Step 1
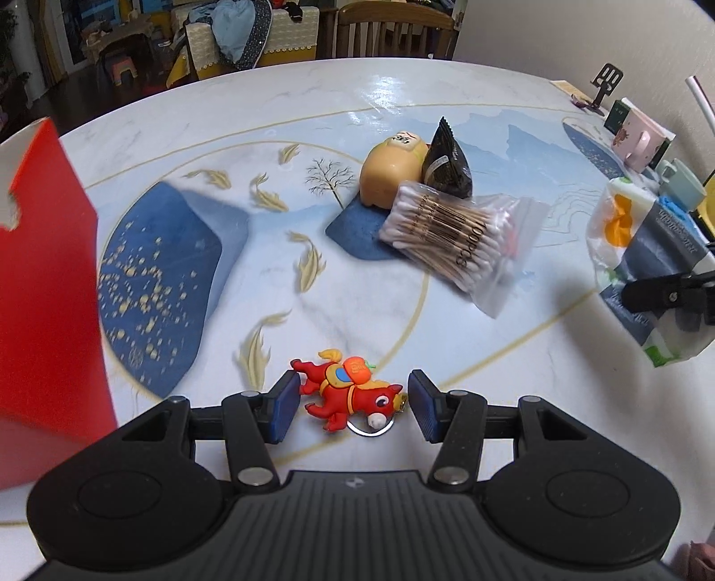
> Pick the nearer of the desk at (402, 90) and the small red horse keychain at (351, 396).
The small red horse keychain
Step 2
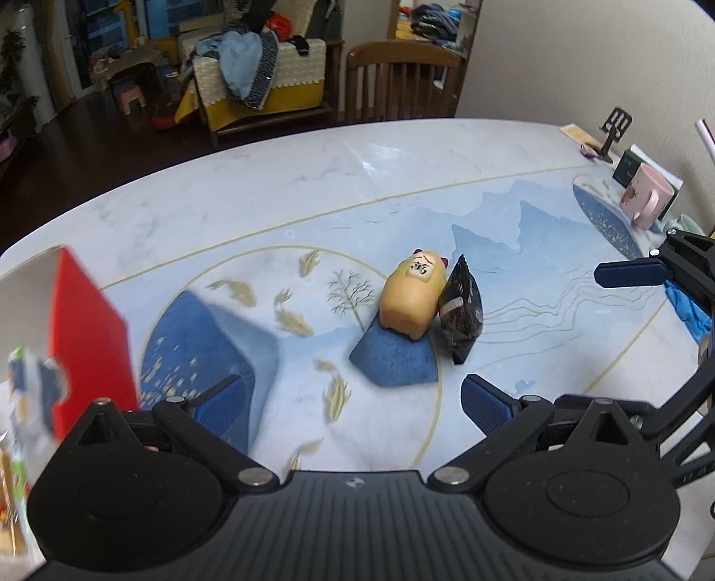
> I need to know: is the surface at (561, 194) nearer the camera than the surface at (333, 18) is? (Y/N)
Y
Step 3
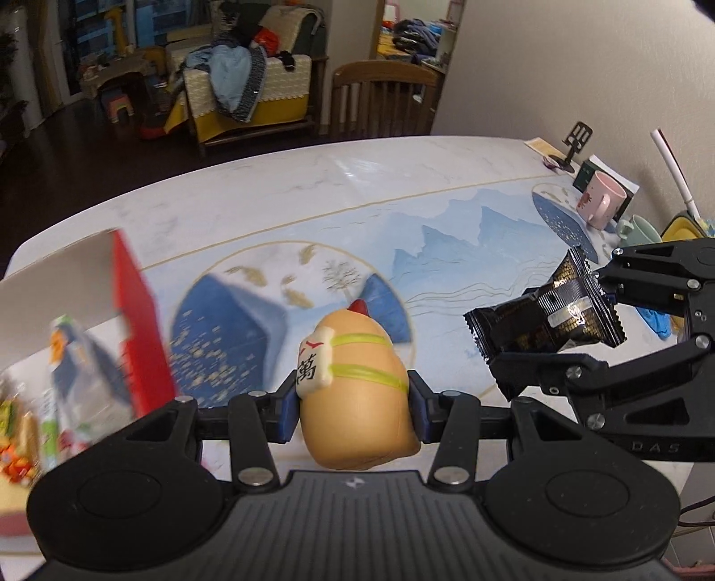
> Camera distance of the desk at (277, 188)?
0.463 m
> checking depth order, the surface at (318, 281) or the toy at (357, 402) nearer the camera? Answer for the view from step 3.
The toy at (357, 402)
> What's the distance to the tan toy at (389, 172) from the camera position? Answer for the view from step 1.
0.218 m
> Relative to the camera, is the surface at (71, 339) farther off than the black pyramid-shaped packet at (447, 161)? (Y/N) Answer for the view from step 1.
N
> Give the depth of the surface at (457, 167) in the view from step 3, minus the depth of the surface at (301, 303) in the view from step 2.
0.284 m
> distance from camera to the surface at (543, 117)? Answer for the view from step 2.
0.764 m
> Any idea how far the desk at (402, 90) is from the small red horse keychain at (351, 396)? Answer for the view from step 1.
0.405 m
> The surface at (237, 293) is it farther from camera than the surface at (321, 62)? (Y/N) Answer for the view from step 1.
N
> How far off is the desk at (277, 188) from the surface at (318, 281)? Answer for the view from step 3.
0.186 m
